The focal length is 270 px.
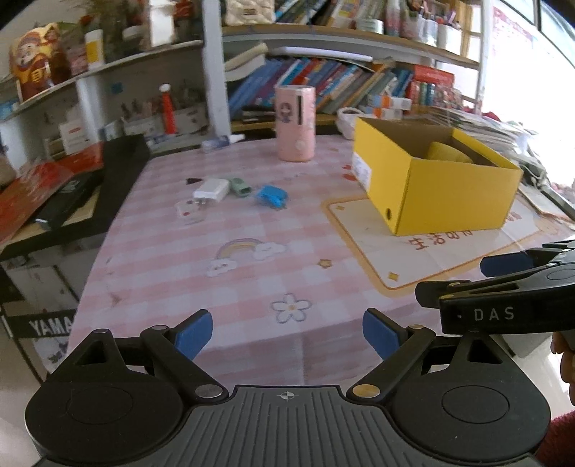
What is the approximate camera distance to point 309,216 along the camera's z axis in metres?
0.401

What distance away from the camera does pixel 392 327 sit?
0.347ft

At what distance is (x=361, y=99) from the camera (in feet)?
2.483

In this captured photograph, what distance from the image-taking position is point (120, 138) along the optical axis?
0.600m

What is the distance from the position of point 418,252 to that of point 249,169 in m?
0.369

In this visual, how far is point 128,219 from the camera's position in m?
0.412

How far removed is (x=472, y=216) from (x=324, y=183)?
26.9 centimetres

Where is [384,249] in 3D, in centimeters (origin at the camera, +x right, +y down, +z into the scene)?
(12.6, 0.1, 34.1)

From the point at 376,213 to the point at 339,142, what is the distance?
355 millimetres

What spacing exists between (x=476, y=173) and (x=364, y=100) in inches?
23.60

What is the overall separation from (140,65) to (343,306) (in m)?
1.000

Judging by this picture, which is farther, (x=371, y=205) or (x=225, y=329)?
(x=371, y=205)

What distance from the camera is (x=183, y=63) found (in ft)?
2.349

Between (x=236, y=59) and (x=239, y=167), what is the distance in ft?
1.125

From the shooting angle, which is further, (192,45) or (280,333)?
(192,45)

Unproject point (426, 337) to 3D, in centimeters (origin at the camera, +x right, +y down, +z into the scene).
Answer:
(4.9, 3.2, 8.4)

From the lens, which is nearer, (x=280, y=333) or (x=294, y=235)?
(x=280, y=333)

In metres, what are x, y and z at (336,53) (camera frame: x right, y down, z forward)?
(0.139, -0.575, 0.632)

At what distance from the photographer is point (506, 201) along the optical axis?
0.336 meters

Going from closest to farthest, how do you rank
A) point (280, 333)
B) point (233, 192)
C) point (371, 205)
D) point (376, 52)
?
point (280, 333) → point (371, 205) → point (233, 192) → point (376, 52)

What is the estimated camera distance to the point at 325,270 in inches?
12.33

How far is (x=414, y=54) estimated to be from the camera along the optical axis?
82.7cm

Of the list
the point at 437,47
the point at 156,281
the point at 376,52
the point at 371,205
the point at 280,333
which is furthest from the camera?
the point at 376,52
